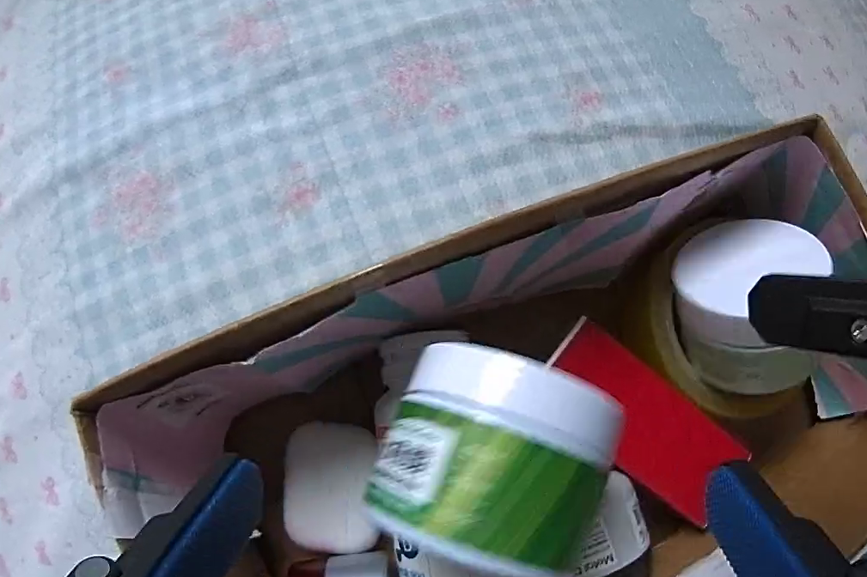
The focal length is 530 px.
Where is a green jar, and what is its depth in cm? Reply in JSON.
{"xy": [495, 464], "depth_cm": 14.5}
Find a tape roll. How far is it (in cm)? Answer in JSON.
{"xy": [658, 335], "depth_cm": 21.2}
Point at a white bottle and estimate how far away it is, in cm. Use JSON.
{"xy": [615, 541], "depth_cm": 18.2}
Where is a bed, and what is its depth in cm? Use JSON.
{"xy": [314, 43], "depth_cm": 25.6}
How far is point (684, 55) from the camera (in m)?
0.285
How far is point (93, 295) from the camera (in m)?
0.217
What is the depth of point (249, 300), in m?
0.227
